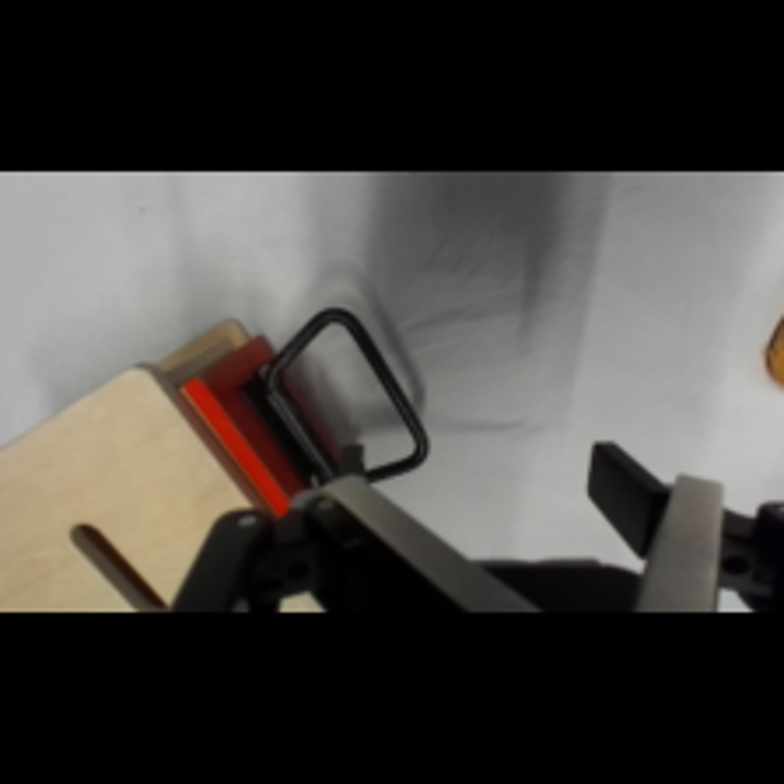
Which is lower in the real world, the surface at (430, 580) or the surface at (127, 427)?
the surface at (127, 427)
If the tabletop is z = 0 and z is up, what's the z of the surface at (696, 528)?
19.1 centimetres
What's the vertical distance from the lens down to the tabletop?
26.8 centimetres
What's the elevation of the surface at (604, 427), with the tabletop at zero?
0.0 centimetres
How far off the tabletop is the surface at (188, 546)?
11.0 centimetres
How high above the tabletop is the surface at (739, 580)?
18.7 centimetres
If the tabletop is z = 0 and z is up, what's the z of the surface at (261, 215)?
0.0 centimetres
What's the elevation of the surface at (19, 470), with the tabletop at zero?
10.9 centimetres
